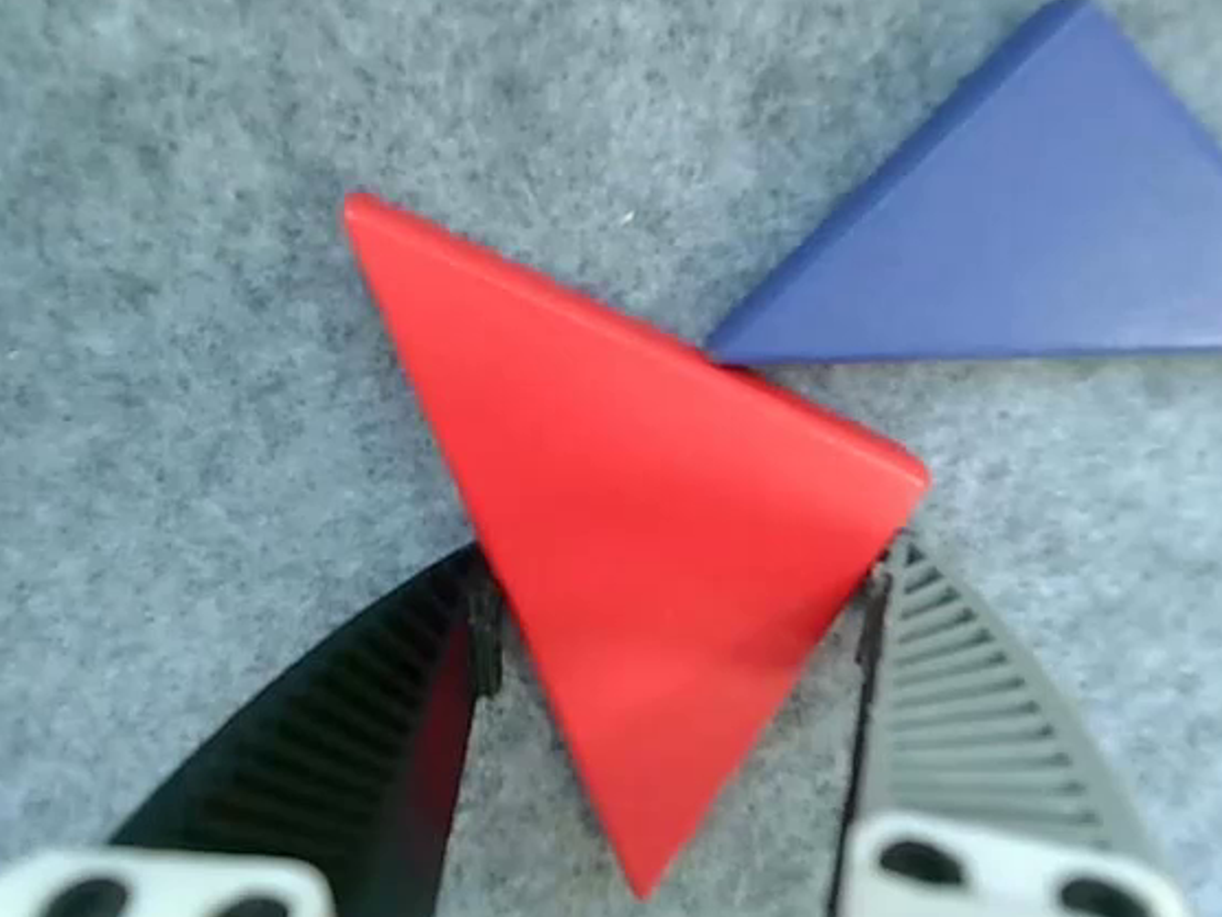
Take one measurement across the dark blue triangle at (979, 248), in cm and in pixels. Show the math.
Real size: about 2.8 cm
Endpoints: (975, 71), (983, 358)
Size in the image = sqrt((983 - 975)^2 + (358 - 71)^2) = 287 px
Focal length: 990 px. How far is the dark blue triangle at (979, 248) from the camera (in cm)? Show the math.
Depth = focal length * real size / size in the image = 990 * 2.8 / 287 = 9.7 cm
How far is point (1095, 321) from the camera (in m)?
0.097
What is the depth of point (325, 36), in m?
0.100
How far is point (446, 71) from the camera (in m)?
0.101
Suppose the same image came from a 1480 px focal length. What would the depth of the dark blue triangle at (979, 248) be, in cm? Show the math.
Depth = focal length * real size / size in the image = 1480 * 2.8 / 287 = 14.4 cm
